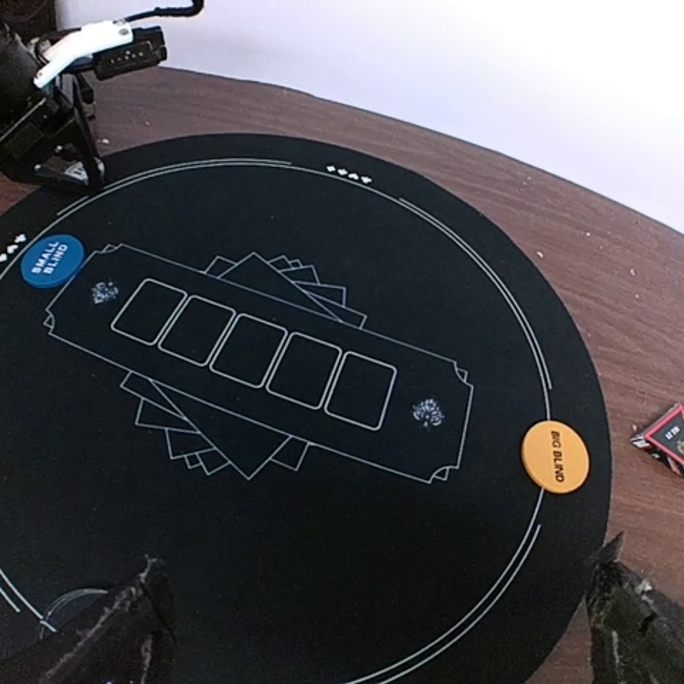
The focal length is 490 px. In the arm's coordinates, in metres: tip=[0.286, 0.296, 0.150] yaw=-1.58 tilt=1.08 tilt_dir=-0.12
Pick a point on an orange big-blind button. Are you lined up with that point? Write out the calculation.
Orange big-blind button: at (555, 456)
Going straight down, the gripper lands at: (323, 630)
Offset right in the picture ≈ 0.140 m
Offset up in the picture ≈ 0.101 m
Picture right, in the arm's axes = (cos(yaw), sin(yaw)) = (cos(-1.58), sin(-1.58)) = (-0.009, -1.000)
Picture up, in the arm's axes = (-sin(yaw), cos(yaw)) = (1.000, -0.009)
Move = offset right × picture right + offset up × picture up = 0.140 × (-0.009, -1.000) + 0.101 × (1.000, -0.009) = (0.100, -0.141) m
Target = tip + move = (0.286, 0.296) + (0.100, -0.141) = (0.386, 0.155) m
Length of the move = √(0.100² + (-0.141)²) = 0.173 m
Lined up (within 0.02 m)? 0.173 ≥ 0.02, so no
